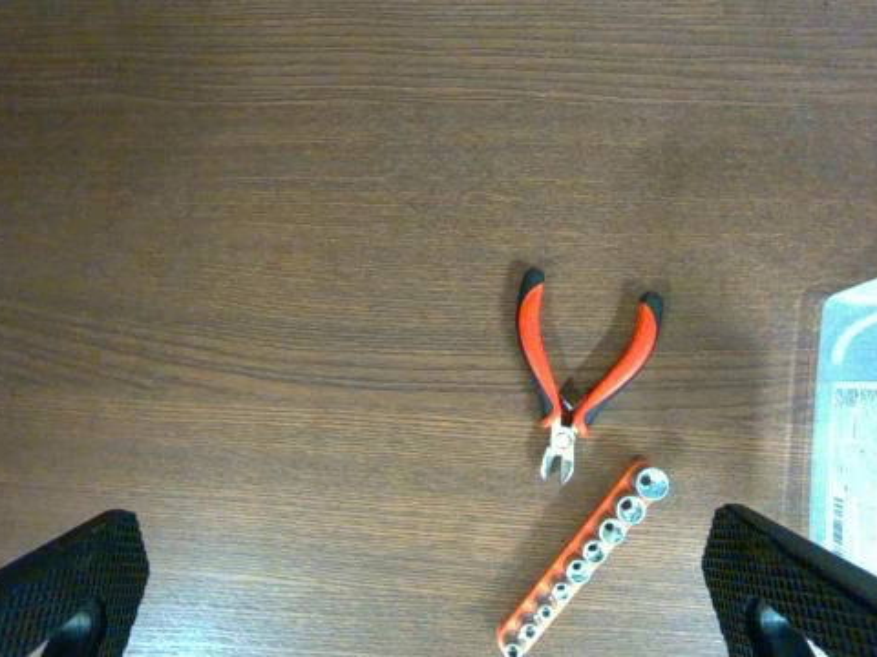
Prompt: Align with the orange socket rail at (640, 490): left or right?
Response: Right

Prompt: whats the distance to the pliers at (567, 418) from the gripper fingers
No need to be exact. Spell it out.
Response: Two hundred twenty-five millimetres

